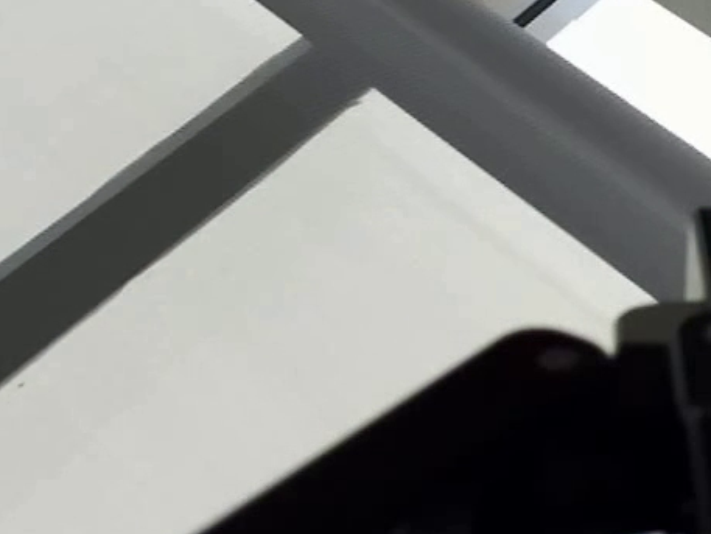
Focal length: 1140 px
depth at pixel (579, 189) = 60.3 cm
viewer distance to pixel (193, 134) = 62.0 cm
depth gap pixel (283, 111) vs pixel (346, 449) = 51.9 cm
